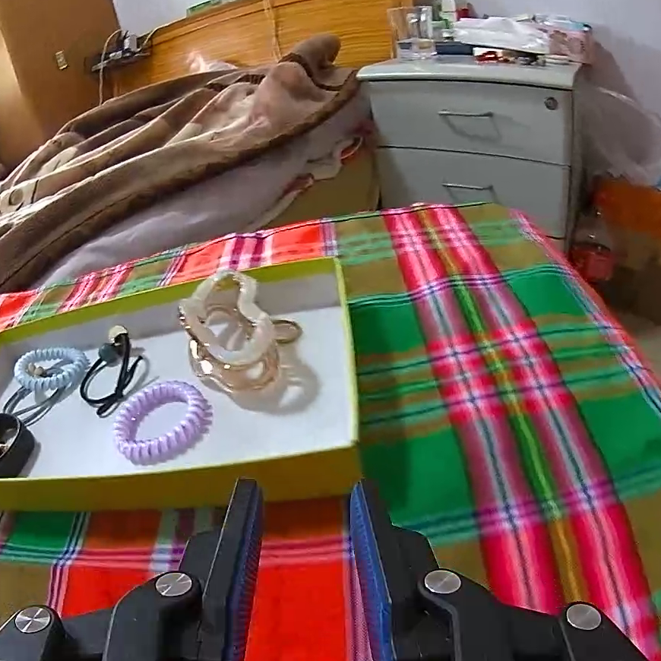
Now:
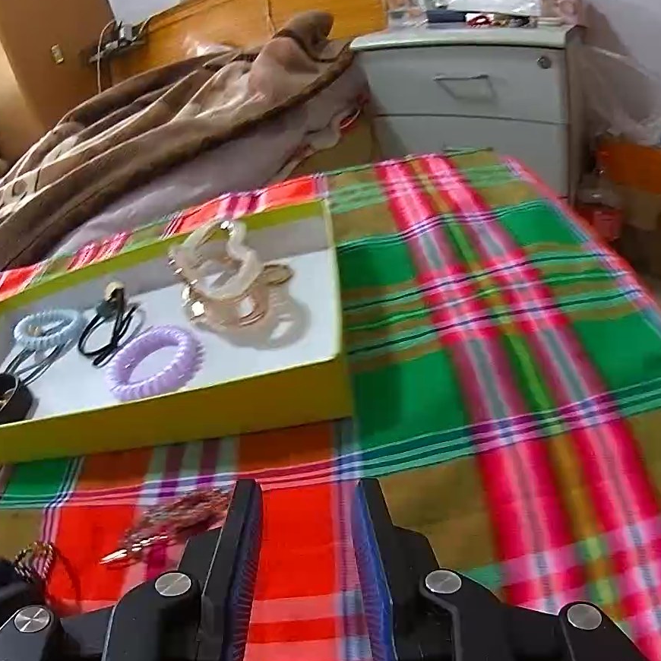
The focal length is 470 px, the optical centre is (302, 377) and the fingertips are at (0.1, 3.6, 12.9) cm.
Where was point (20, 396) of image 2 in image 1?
[22, 441]
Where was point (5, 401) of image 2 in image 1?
[7, 445]
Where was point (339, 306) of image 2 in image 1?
[353, 377]
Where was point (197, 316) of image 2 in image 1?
[206, 374]
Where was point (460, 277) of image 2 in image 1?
[468, 347]
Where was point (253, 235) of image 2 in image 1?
[264, 291]
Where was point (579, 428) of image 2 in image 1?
[578, 512]
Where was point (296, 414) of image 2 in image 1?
[306, 488]
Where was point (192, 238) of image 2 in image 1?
[201, 289]
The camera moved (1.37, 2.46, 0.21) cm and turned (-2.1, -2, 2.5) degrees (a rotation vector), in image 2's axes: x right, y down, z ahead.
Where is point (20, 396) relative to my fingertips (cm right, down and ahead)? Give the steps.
Same point in image 1: (22, 441)
Lens distortion: too large to triangulate
Estimated depth ≈ 24.6 cm
Right of the camera ≈ -17.0 cm
Down from the camera ≈ 1.2 cm
From the fingertips = (right, down, depth) - fingertips = (-17.0, 1.2, 24.6) - (0.1, 3.6, 12.9) = (-17.1, -2.4, 11.7) cm
Between the fingers? no
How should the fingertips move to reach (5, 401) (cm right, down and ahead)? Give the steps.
Same point in image 1: (7, 445)
Lens distortion: too large to triangulate
Estimated depth ≈ 24.1 cm
Right of the camera ≈ -17.8 cm
Down from the camera ≈ 1.4 cm
From the fingertips = (right, down, depth) - fingertips = (-17.8, 1.4, 24.1) - (0.1, 3.6, 12.9) = (-17.9, -2.2, 11.2) cm
Between the fingers? no
